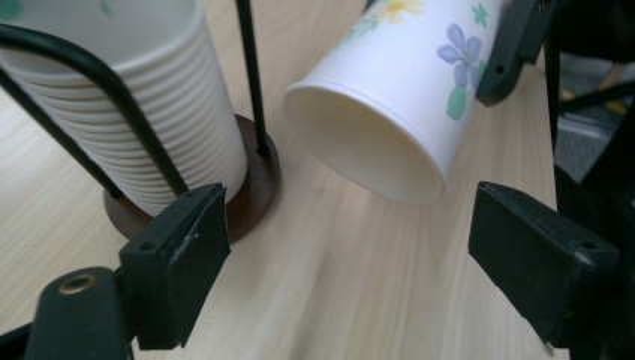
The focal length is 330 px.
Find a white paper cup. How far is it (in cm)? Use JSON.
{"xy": [378, 107], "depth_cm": 9.5}
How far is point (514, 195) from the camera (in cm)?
7.7
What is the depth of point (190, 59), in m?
0.122
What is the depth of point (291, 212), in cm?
20.6
